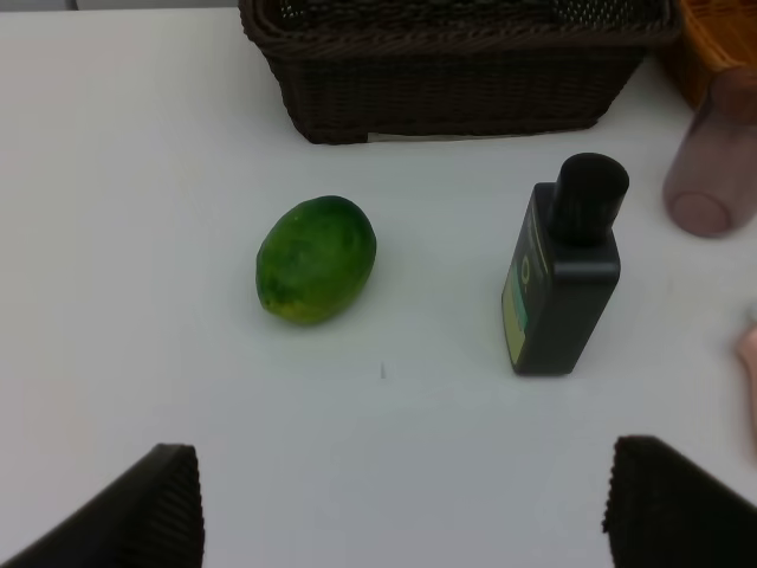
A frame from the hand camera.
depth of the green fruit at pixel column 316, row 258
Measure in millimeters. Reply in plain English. The green fruit at pixel column 316, row 258 lies at roughly 392 mm from the camera.
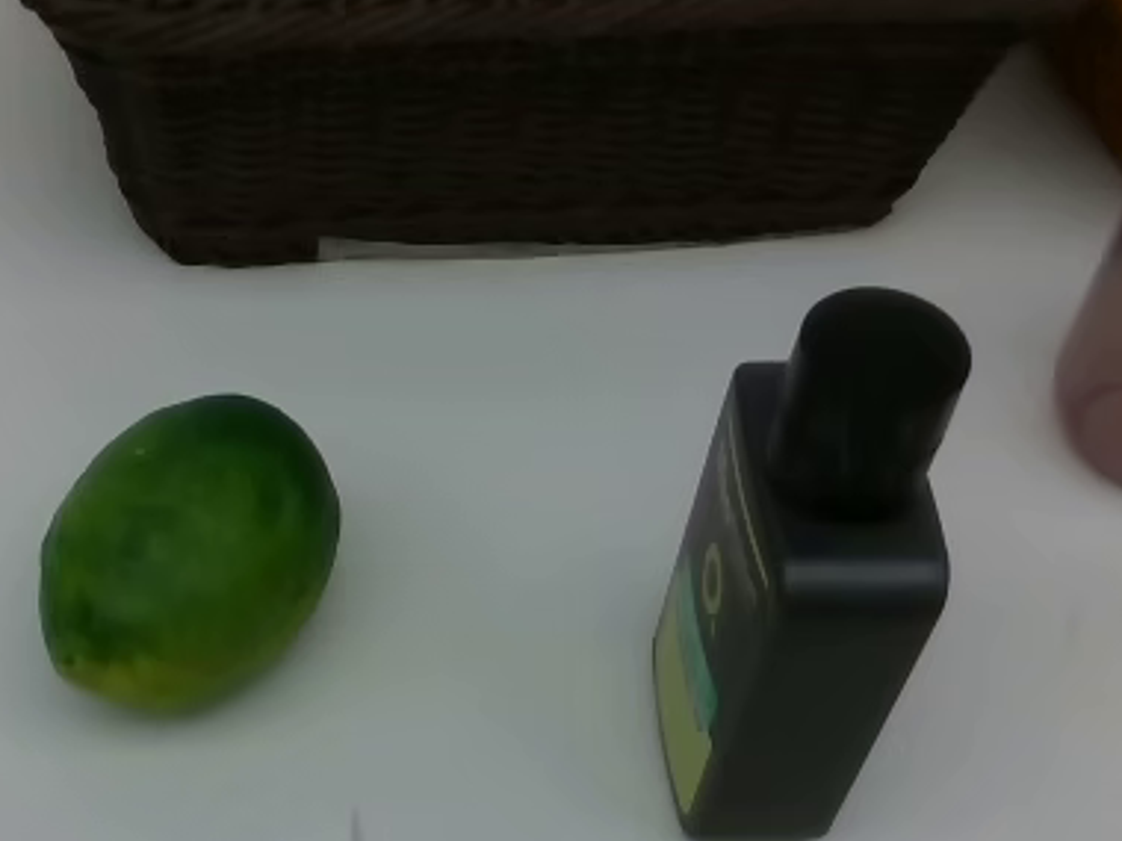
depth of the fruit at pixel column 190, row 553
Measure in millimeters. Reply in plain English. The fruit at pixel column 190, row 553 lies at roughly 392 mm from the camera.
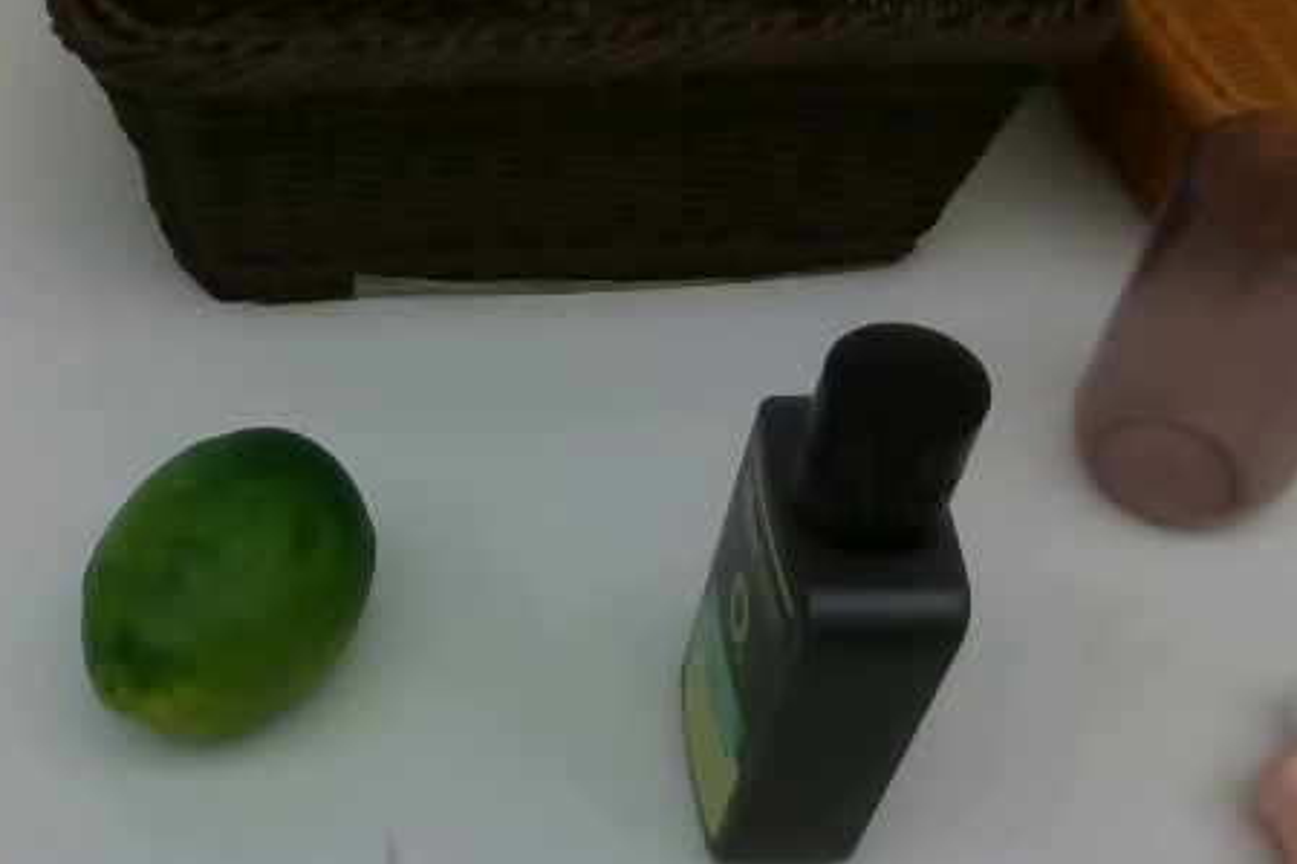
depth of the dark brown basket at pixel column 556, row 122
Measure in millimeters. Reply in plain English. The dark brown basket at pixel column 556, row 122 lies at roughly 472 mm from the camera.
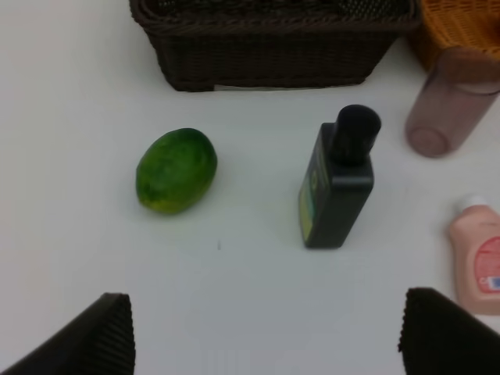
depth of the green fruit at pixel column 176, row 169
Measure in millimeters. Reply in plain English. The green fruit at pixel column 176, row 169 lies at roughly 388 mm from the camera.
